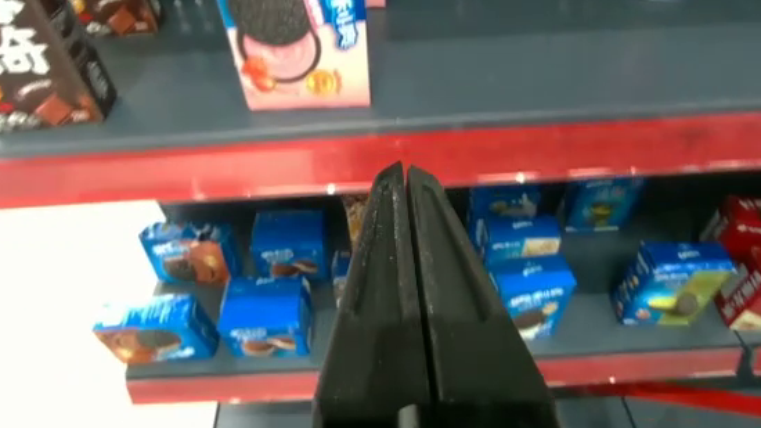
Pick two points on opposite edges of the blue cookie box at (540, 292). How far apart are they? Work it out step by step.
Physical span ≈ 9.9 cm
Edge pixels: (524, 259), (556, 325)
Span in the image = √((556 - 524)² + (325 - 259)²) = 73 px
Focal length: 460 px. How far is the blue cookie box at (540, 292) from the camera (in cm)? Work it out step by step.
Depth = focal length × physical span / span in the image = 460 × 9.9 / 73 = 62.4 cm
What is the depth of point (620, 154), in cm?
34.0
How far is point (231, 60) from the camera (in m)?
0.42
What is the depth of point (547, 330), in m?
0.61
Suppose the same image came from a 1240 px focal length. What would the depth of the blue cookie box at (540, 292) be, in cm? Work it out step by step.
Depth = focal length × physical span / span in the image = 1240 × 9.9 / 73 = 168.2 cm
